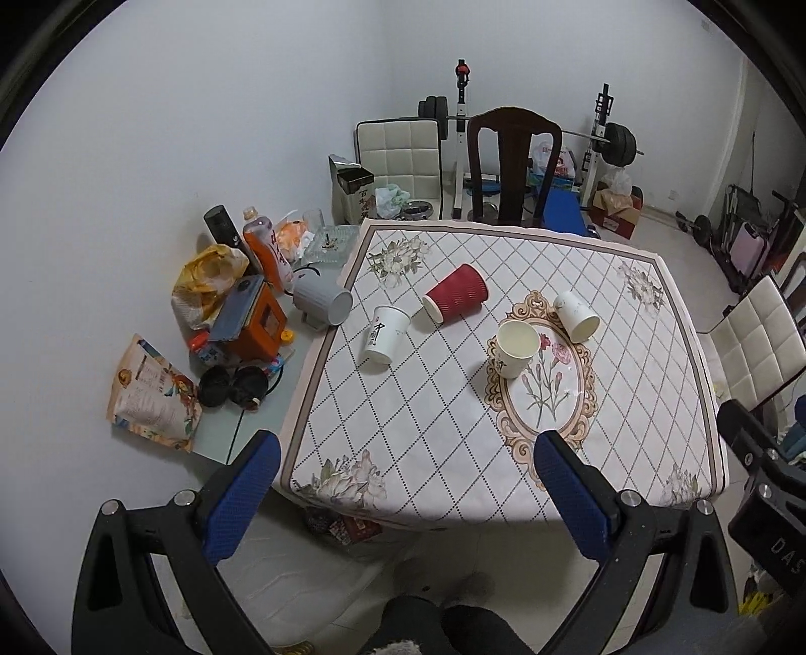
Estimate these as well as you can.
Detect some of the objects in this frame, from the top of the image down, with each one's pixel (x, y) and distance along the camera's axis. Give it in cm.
1. dark wooden chair: [515, 127]; 97.6 cm
2. black barbell: [617, 147]; 134.8 cm
3. white cushioned chair: [405, 153]; 124.4 cm
4. black cylindrical bottle: [220, 225]; 51.1 cm
5. orange plastic bottle: [258, 233]; 55.0 cm
6. glass ashtray: [330, 244]; 72.4 cm
7. red paper cup: [464, 290]; 55.0 cm
8. yellow plastic bag: [199, 291]; 49.3 cm
9. gray mug: [323, 303]; 55.9 cm
10. white paper cup: [579, 320]; 49.4 cm
11. orange wooden box: [250, 322]; 49.3 cm
12. white paper cup: [389, 324]; 52.7 cm
13. white paper cup: [517, 341]; 46.3 cm

